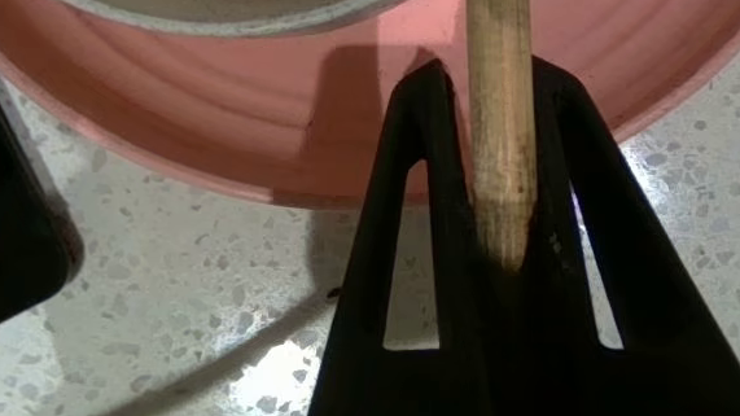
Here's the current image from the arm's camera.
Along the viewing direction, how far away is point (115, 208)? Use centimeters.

~19.4 centimeters

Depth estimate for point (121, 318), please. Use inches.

~7.7 inches

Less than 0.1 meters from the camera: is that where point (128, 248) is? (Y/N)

N

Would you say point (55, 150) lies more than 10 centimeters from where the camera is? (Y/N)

Y

